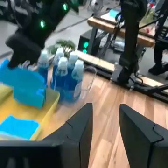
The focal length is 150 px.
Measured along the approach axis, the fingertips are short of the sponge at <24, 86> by 348 mm.
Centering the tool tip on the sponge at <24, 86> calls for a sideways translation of 232 mm to the left.
